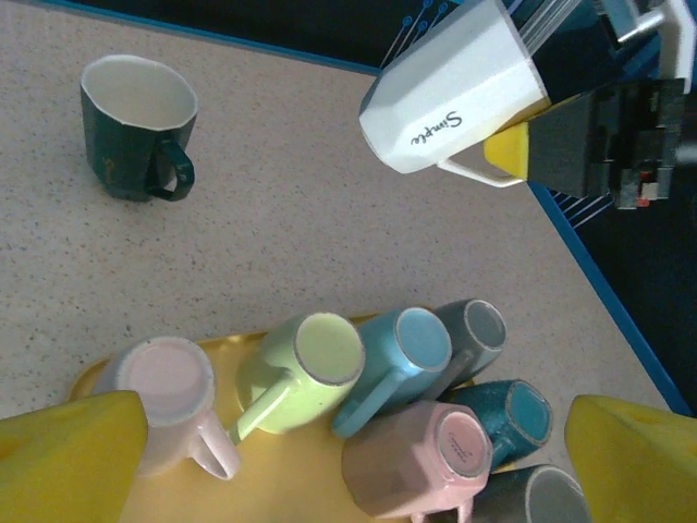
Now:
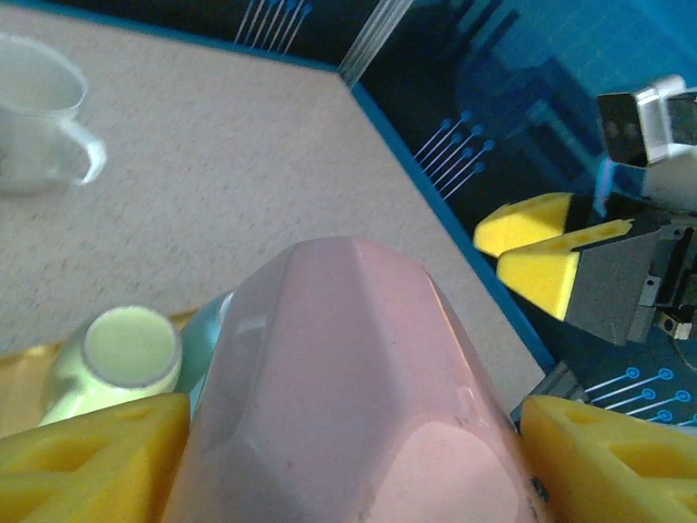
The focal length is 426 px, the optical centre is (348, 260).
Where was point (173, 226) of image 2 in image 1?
[332, 238]
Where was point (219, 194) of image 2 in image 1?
[369, 211]
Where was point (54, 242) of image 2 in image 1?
[243, 245]
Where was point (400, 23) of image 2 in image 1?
[543, 46]
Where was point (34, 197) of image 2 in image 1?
[229, 205]
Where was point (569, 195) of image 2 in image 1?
moved
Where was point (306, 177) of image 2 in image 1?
[444, 198]
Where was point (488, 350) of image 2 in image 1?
[618, 391]
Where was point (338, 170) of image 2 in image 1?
[472, 193]
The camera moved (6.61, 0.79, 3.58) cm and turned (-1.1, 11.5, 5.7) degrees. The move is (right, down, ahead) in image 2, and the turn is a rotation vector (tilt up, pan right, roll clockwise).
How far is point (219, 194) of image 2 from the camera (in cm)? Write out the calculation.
In image 1: (369, 211)
Lens distortion: small
Without the rotation = (369, 211) rotated by (1.1, -11.5, -5.7) degrees = (278, 204)
Disparity in x = 278 - 219 = 59 px
Pixels from centre = 278 - 348 = -70 px
Depth = (focal length × move right - pixels from centre × move ahead) / disparity = (426 × 6.61 - (-70) × 3.58) / 59 = (2815.86 - (-250.6)) / 59 = 3066.46 / 59 = 52.0 cm
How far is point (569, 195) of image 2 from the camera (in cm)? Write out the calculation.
In image 1: it moved, so can't triangulate
Estimated depth ≈ 26.3 cm
